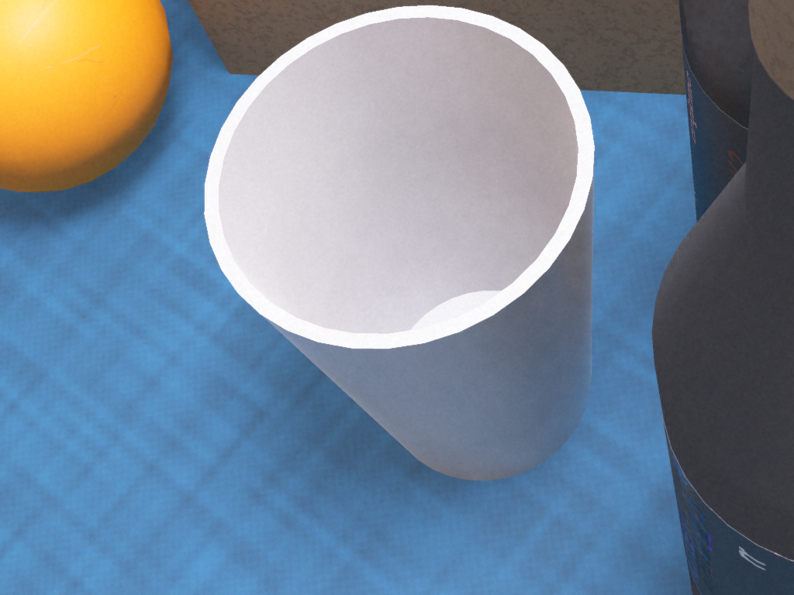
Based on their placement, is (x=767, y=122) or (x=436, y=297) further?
(x=436, y=297)

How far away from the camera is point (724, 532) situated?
0.229 m

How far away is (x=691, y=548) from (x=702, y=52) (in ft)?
0.306

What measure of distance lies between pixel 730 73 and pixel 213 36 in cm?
20.6

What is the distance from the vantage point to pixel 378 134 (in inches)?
12.68

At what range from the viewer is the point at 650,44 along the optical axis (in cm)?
37.8

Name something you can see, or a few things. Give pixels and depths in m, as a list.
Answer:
- cup (421, 228): 0.353 m

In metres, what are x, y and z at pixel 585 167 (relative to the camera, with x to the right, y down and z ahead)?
(0.035, -0.024, 0.268)

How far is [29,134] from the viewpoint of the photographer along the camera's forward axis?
0.380 meters

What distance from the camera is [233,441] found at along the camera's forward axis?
1.244 feet

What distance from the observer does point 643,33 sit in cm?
37.5

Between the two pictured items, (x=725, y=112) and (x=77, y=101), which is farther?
(x=77, y=101)

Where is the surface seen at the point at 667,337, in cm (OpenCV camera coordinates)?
(3.9, 0.6, 20.8)

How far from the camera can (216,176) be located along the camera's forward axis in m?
0.287

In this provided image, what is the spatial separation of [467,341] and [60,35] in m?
0.167

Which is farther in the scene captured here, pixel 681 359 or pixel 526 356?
pixel 526 356

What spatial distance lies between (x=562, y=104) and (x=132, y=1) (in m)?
0.156

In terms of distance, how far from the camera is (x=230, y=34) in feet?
1.364
